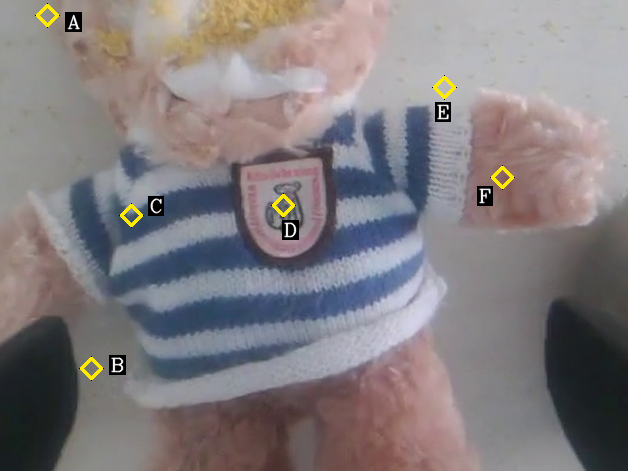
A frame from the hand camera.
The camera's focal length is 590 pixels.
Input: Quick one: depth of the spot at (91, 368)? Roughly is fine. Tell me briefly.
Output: The spot at (91, 368) is at a depth of 26 centimetres.
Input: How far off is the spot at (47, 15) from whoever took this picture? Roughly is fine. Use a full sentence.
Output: The range from the camera to the spot at (47, 15) is 26 centimetres.
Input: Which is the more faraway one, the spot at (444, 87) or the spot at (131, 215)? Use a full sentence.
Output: Looking at the spot at (444, 87) and the spot at (131, 215), the one further back is the spot at (444, 87).
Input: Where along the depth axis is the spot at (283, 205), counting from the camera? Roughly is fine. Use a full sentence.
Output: The camera is separated from the spot at (283, 205) by 19 centimetres.
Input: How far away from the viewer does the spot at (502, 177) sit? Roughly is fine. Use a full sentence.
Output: Seen from the camera, the spot at (502, 177) lies at a depth of 19 centimetres.
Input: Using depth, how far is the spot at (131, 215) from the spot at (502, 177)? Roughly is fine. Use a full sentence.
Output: The spot at (502, 177) lies at a distance from the spot at (131, 215) of about 12 centimetres.
